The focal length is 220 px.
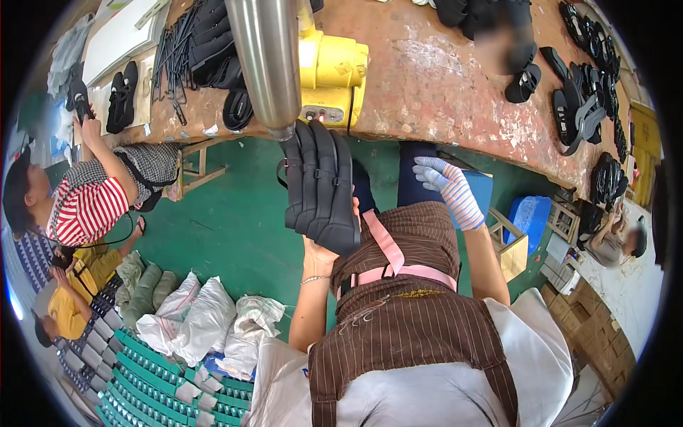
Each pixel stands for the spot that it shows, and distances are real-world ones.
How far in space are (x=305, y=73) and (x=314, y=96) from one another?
122mm

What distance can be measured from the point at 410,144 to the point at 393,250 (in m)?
0.520

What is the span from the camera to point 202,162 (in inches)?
39.14

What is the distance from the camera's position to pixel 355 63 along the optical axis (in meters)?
0.311

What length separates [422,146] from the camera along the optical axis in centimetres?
75.7

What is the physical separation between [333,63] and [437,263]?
1.405 ft

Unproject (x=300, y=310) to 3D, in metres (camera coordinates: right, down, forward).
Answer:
(-0.066, 0.179, 0.380)

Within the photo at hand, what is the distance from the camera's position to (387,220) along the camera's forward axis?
55.0cm

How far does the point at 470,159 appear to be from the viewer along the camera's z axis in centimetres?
120.6

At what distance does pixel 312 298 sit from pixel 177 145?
0.818 meters

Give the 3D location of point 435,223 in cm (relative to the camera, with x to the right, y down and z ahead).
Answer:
(24.6, 2.2, 50.2)

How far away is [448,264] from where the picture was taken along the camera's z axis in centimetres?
41.1

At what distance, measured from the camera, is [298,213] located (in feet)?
1.090

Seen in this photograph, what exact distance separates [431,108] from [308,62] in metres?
0.369

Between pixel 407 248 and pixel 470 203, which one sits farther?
pixel 407 248

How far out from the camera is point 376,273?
0.405 m

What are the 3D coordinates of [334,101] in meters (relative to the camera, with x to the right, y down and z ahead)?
(-0.003, -0.254, 0.444)

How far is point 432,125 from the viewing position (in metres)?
0.526

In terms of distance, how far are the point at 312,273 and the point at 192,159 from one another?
54.89 inches

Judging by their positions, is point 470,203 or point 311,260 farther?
point 311,260

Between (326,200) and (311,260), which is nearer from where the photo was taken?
(326,200)
